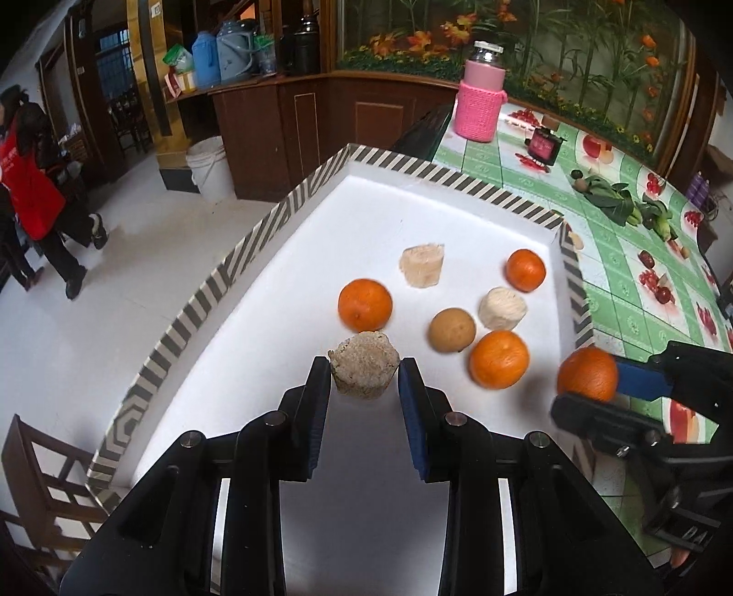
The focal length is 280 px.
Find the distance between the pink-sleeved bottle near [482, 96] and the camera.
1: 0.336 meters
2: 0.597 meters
1
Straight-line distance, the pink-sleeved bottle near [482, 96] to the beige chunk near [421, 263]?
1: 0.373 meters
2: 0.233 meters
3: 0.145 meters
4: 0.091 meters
1
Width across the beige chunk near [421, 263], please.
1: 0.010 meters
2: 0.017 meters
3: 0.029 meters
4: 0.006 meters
3
